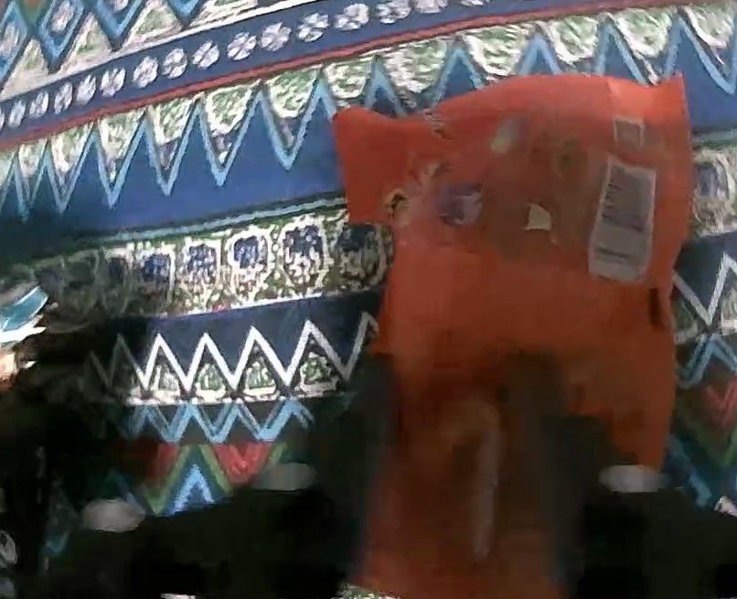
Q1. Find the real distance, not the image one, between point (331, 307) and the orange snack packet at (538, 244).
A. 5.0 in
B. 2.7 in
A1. B. 2.7 in

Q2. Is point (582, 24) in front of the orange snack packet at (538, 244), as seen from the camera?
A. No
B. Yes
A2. A. No

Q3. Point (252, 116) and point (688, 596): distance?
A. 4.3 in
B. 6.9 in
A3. B. 6.9 in

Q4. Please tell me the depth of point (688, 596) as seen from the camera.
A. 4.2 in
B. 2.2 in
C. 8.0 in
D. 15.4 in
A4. B. 2.2 in

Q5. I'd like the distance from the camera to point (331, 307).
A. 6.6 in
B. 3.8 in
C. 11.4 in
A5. A. 6.6 in

